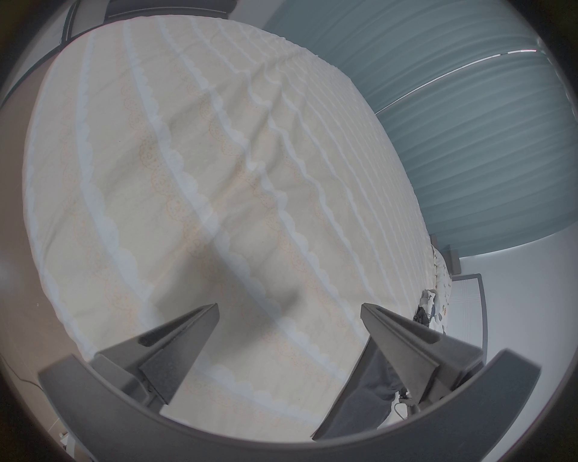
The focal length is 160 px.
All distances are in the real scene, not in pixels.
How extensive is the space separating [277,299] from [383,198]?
1.360ft

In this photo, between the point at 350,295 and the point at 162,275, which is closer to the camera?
the point at 162,275

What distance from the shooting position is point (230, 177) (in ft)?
0.471

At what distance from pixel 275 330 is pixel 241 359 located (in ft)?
0.143

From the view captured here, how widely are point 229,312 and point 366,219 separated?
0.967ft

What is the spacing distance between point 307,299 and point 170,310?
0.137m

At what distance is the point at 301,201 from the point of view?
0.642 feet

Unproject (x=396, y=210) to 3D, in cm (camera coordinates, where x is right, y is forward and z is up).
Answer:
(37.6, 47.6, 7.0)

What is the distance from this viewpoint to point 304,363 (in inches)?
5.84

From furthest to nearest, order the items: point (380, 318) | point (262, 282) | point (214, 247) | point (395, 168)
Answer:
point (395, 168), point (262, 282), point (214, 247), point (380, 318)

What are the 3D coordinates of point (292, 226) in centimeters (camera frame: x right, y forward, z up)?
(0.4, 17.9, 0.6)

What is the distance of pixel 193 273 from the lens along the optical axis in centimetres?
10.8

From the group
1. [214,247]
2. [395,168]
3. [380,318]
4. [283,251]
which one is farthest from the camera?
[395,168]

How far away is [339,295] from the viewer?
0.206m

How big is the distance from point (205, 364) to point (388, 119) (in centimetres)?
169.0

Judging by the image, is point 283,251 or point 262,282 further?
point 283,251

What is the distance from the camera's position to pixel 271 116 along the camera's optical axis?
0.643 ft

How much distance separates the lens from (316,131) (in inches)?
10.31

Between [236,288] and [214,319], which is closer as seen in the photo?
[214,319]

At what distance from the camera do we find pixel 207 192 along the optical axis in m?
0.127

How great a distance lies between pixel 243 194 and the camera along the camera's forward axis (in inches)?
5.85

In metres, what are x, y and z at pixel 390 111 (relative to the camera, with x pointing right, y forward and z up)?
(0.859, 0.967, 1.010)

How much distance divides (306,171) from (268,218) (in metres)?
0.101
